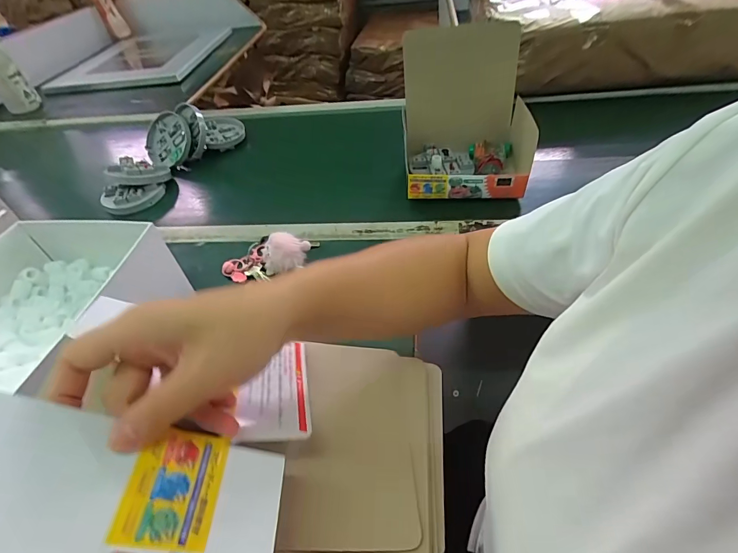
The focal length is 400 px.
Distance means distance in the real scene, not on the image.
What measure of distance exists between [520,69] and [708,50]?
353 millimetres

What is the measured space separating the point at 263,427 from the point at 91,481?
95mm

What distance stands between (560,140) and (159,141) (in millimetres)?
827

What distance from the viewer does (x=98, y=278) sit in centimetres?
48.7

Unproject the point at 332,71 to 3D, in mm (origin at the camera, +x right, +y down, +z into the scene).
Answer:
(-201, -1121, 2179)

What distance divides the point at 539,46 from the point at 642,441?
764 mm

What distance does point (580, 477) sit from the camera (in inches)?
7.38

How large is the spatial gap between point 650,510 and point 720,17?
3.109 feet

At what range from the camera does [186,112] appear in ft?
2.539

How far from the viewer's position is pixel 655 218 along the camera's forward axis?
20.7 cm

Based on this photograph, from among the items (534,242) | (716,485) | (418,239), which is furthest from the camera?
(418,239)

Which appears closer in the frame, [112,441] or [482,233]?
[112,441]

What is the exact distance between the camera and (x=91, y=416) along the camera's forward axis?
0.214 m

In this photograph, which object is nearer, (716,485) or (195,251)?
(716,485)

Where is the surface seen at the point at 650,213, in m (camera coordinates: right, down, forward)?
(0.149, -0.034, 0.211)

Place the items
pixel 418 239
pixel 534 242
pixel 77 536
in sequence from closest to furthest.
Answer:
pixel 77 536 → pixel 534 242 → pixel 418 239

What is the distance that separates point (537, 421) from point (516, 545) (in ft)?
0.205

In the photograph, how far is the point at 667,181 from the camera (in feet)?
0.677

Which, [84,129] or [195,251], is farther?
[84,129]

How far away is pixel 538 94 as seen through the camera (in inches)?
31.81

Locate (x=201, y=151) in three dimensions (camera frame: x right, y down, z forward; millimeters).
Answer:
(-326, -244, 778)

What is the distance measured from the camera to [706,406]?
0.526 ft

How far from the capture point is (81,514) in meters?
0.194
